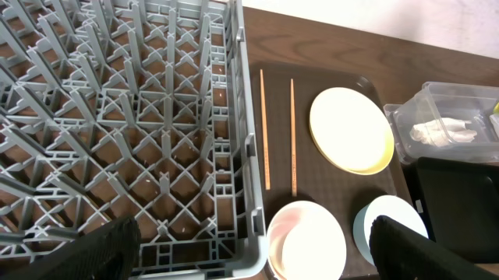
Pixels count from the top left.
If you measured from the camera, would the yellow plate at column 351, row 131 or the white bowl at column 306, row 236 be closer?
The white bowl.
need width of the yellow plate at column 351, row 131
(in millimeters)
184 mm.
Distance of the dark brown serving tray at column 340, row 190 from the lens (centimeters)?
44.6 cm.
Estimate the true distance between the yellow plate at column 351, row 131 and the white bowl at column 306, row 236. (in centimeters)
23.3 cm.
